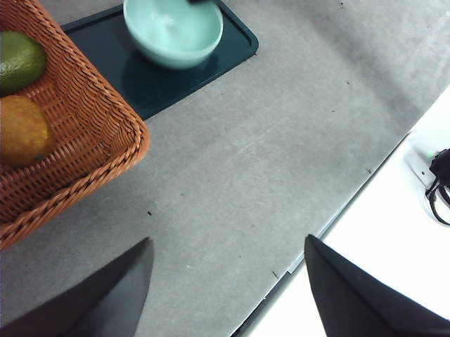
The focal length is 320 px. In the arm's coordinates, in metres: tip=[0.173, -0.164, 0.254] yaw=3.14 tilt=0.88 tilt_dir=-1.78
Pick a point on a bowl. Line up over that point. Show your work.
Bowl: pixel (174, 29)
Where the gripper would land: (175, 306)
Gap right in the picture ≈ -0.033 m
Gap up in the picture ≈ 0.356 m
Picture right, in the arm's axes = (cos(yaw), sin(yaw)) = (cos(3.14), sin(3.14)) = (-1.000, 0.002)
Picture up, in the arm's axes = (-sin(yaw), cos(yaw)) = (-0.002, -1.000)
Move = gap right · picture right + gap up · picture up = -0.033 · (-1.000, 0.002) + 0.356 · (-0.002, -1.000) = (0.032, -0.356) m
Goal = tip + move = (0.173, -0.164) + (0.032, -0.356) = (0.205, -0.520) m
Distance to move = √(0.032² + (-0.356)²) = 0.357 m
Lined up before the move (within 0.02 m)? 0.357 ≥ 0.02, so no
